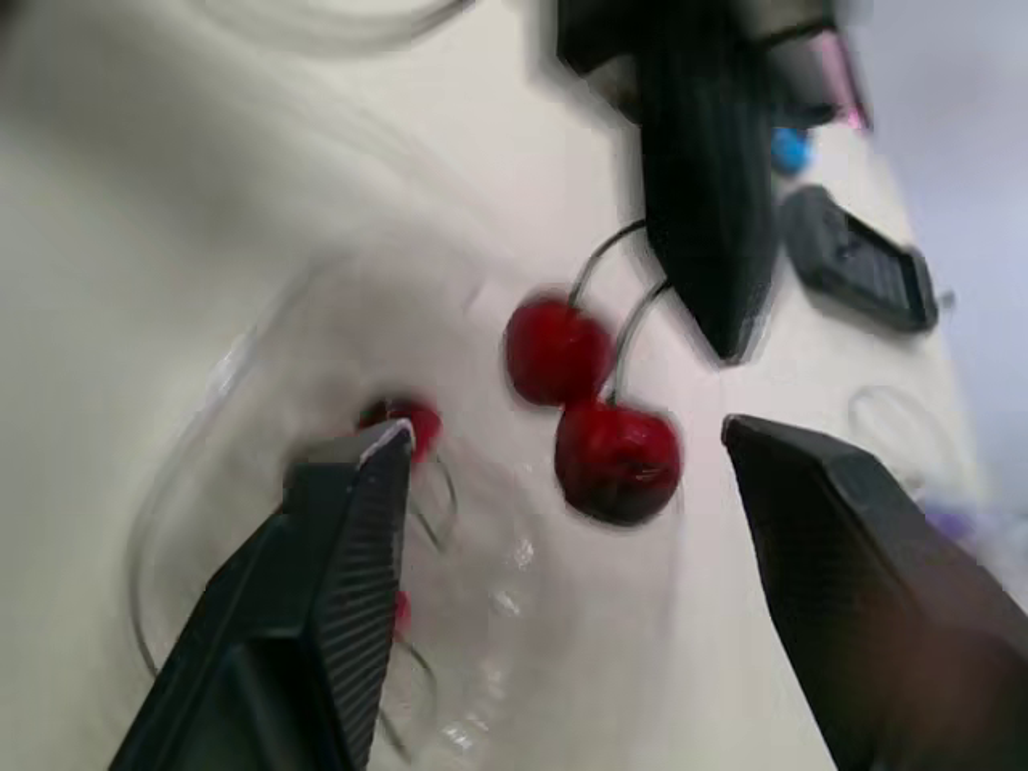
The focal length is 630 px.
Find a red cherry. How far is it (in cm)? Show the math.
Location: (558, 346)
Opposite edges: (559, 296), (559, 405)
Span in pixels = 405 - 296 = 109 px
Actual span ≈ 2.5 cm
Depth = focal length * actual span / span in pixels = 630 * 2.5 / 109 = 14.4 cm
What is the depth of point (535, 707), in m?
0.24
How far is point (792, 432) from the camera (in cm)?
8.7
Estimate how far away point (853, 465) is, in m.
0.07
